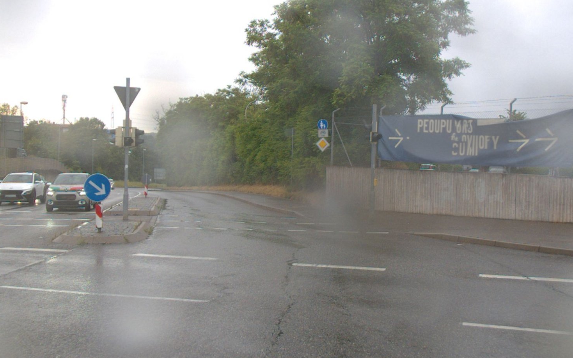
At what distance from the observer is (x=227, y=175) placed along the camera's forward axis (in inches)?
2337

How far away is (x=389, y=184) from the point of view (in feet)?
71.8

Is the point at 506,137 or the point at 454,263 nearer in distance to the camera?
the point at 454,263

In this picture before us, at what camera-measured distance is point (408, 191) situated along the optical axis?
21258 mm

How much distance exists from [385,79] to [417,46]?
1.77m

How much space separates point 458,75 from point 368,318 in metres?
20.7

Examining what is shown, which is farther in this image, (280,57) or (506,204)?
(280,57)

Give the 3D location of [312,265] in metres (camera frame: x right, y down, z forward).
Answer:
(0.42, 1.34, 10.28)

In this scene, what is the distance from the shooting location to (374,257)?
446 inches

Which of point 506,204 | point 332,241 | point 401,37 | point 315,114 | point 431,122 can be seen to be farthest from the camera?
point 315,114

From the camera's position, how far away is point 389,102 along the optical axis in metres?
24.7

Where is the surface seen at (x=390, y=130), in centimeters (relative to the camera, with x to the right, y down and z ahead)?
(362, -162, 2199)

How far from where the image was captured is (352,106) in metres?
29.2

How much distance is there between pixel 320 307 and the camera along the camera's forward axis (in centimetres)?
706

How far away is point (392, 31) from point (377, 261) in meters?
15.9

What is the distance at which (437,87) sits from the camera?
26.1 m

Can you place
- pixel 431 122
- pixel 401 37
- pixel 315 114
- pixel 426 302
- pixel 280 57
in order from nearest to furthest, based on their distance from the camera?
pixel 426 302
pixel 431 122
pixel 401 37
pixel 315 114
pixel 280 57

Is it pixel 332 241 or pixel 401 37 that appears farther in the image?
pixel 401 37

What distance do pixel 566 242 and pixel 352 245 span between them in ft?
14.2

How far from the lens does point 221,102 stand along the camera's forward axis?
73.9m

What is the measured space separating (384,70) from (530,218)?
42.3 ft

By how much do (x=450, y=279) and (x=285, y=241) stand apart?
5.19 meters

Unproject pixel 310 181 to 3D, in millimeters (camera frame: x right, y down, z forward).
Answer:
(1154, 117, 30601)
